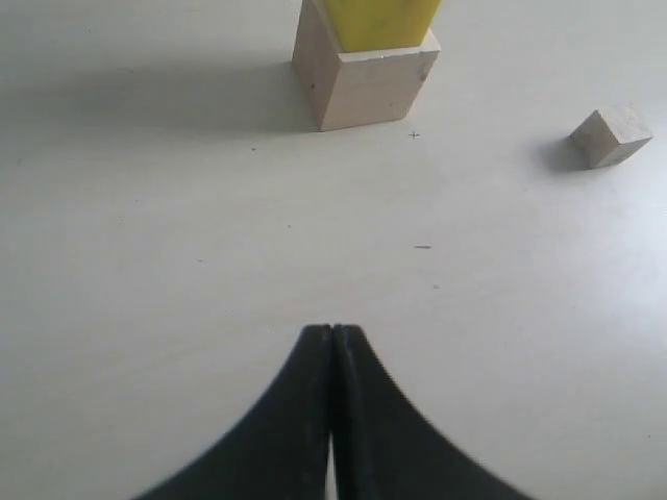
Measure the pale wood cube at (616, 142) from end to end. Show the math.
Real span ~ 5.3 cm
Endpoints: (594, 113), (628, 158)
Span in pixels = sqrt((628 - 594)**2 + (158 - 113)**2) = 56 px
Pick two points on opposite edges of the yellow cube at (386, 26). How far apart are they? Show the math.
Real span ~ 6.6 cm
Endpoints: (334, 26), (429, 26)
Span in pixels = 429 - 334 = 95 px
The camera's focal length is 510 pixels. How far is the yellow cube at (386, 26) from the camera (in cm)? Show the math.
Distance = focal length * real span / span in pixels = 510 * 6.6 / 95 = 35.4 cm
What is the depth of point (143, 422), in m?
0.30
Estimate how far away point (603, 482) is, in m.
0.34
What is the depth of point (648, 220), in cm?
44.8
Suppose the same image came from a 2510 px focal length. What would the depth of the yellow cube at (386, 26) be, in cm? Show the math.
Distance = focal length * real span / span in pixels = 2510 * 6.6 / 95 = 174.4 cm
